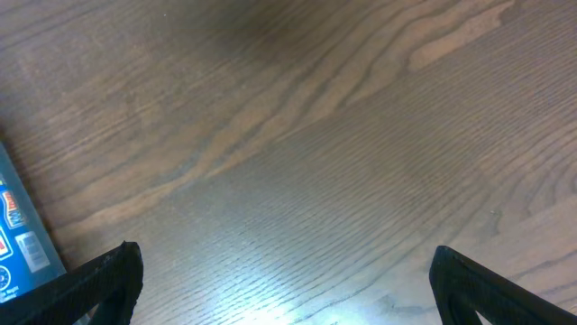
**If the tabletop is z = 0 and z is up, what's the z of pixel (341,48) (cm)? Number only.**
0.0

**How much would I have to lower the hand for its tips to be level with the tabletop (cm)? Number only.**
18.6

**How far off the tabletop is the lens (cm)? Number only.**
28.0

